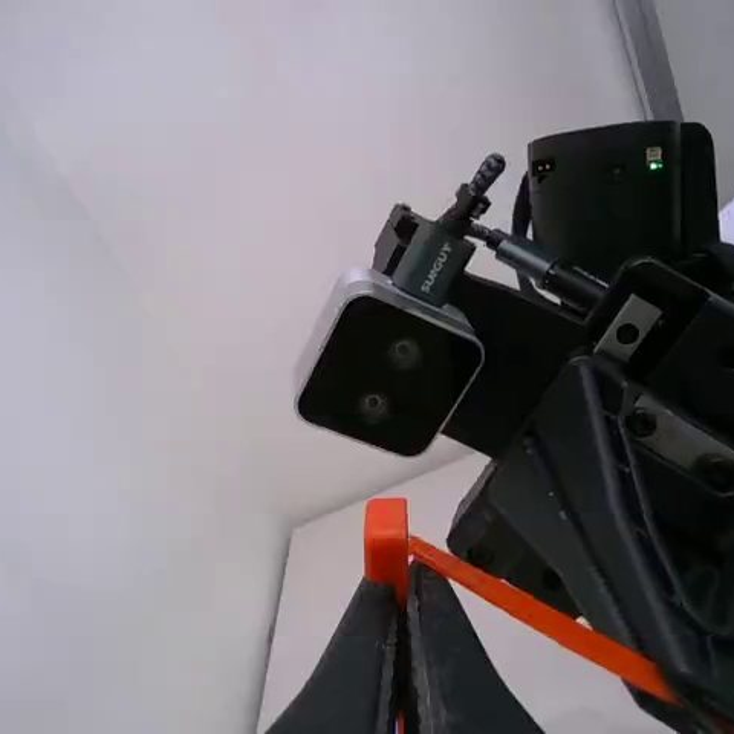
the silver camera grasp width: 4.4cm
